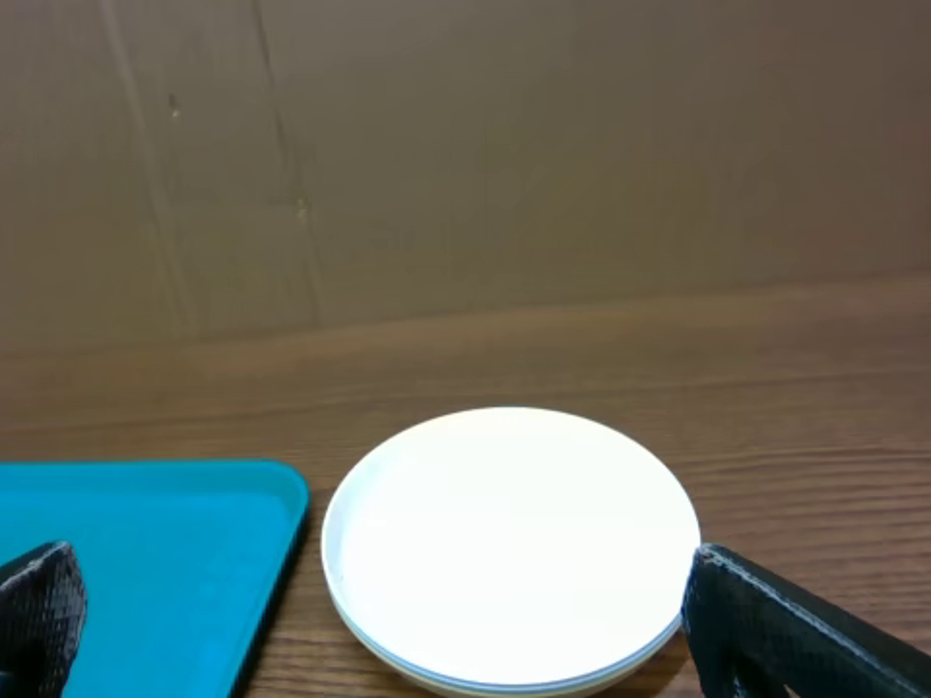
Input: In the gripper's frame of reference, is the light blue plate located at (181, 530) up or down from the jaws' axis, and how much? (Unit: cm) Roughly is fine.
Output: down 20 centimetres
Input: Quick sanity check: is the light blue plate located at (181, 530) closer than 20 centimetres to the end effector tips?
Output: no
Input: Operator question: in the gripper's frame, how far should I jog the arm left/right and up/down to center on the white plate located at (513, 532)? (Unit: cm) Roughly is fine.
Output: right 7 centimetres, then down 17 centimetres
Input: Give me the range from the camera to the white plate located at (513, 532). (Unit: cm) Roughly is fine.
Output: 35 centimetres
